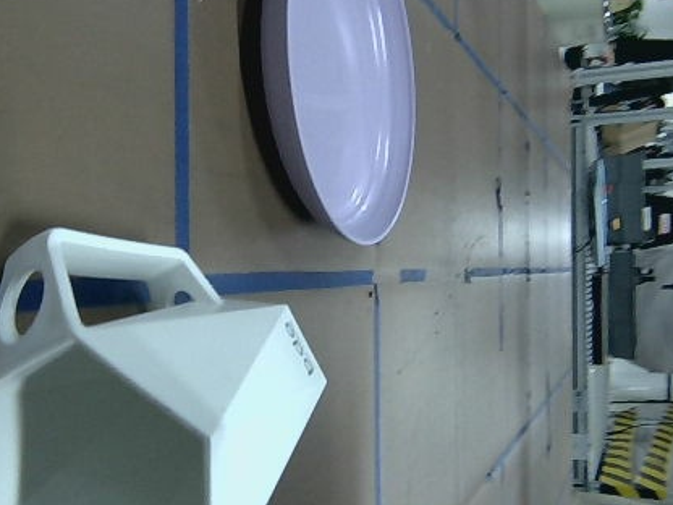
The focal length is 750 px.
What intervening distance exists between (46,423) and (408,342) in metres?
0.413

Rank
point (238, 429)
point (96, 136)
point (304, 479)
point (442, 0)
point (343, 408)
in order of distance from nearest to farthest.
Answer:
1. point (238, 429)
2. point (96, 136)
3. point (304, 479)
4. point (343, 408)
5. point (442, 0)

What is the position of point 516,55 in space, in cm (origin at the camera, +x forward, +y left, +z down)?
(112.8, -27.0, -29.5)

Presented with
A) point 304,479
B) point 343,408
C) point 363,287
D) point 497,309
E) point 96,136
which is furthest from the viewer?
point 497,309

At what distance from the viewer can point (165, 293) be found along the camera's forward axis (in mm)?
270

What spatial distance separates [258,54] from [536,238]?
101.3cm

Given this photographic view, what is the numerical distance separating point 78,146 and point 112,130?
1.9 cm

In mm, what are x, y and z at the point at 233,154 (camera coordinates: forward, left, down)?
(340, 47, -45)

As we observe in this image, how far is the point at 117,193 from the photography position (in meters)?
0.264

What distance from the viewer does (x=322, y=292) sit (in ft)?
1.430

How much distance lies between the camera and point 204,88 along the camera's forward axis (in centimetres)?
31.8

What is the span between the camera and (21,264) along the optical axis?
8.28 inches

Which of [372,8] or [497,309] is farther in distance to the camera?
[497,309]

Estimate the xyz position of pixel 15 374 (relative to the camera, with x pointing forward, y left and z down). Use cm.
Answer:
(19.5, 8.5, 3.2)

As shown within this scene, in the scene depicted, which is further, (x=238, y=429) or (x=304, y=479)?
(x=304, y=479)

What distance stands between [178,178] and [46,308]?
0.375ft

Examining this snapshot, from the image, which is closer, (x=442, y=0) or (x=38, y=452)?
(x=38, y=452)

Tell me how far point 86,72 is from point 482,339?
68.7 cm

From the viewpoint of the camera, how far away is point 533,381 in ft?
4.066

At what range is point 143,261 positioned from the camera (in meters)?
0.248

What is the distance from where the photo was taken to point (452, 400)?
721 millimetres

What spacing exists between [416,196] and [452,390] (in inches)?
8.27

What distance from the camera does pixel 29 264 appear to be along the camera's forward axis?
8.20 inches
